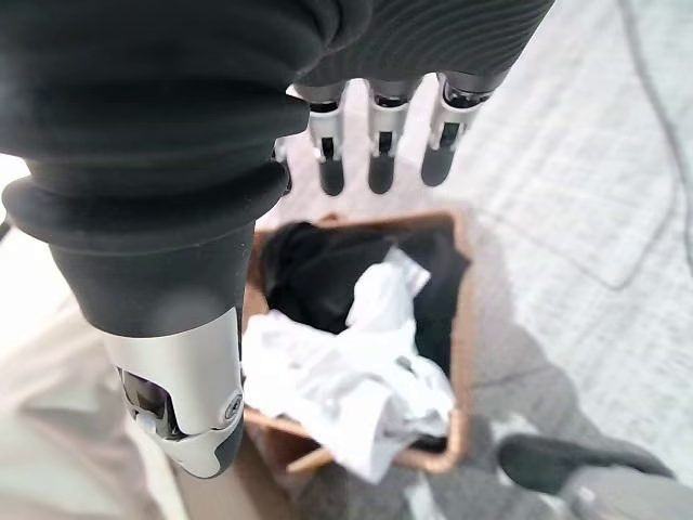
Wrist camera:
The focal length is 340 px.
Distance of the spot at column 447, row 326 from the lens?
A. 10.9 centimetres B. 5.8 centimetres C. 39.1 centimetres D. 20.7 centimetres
C
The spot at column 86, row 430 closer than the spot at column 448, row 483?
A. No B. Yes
B
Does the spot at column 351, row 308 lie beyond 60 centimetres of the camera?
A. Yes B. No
B
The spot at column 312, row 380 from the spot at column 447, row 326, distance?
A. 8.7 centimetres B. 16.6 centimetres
B
